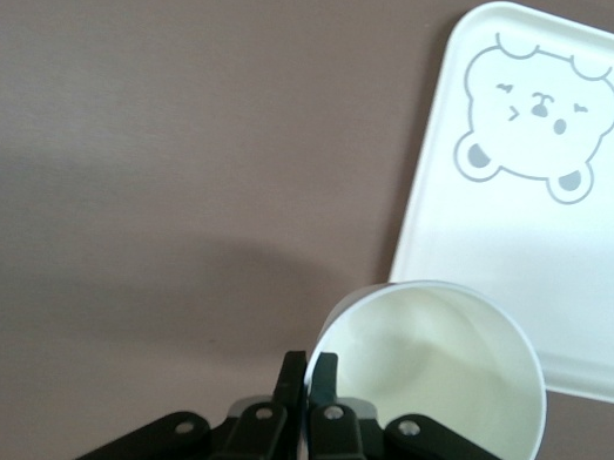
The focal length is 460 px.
### Need to know the nearer one: the cup at pixel <453, 377> or the spot at pixel <330, 31>.
The cup at pixel <453, 377>.

### distance from camera to the spot at pixel <351, 130>? (in centimetres)
27.0 centimeters.

### What depth would a depth sensor at the camera report for the spot at pixel <161, 266>? (in centimetres)
27.4 centimeters.

### Tell me the distance from the viewpoint to the spot at pixel <312, 154>. (in centimetres)
27.1 centimeters.

### Straight-line distance, the cup at pixel <453, 377> to the spot at pixel <312, 154>? (in centimetres)
14.5 centimeters.

